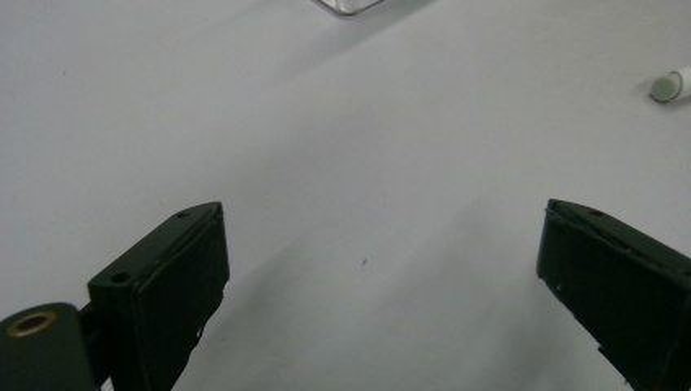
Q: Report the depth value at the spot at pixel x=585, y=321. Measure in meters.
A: 0.078 m or so.
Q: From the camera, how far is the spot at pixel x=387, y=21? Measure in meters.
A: Approximately 0.190 m.
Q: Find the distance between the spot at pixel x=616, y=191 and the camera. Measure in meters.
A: The depth is 0.130 m.
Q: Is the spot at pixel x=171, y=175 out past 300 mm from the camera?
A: No
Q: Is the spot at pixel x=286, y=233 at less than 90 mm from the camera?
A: No
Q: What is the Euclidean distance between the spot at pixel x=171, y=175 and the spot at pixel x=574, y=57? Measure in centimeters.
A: Looks like 19.2 cm.
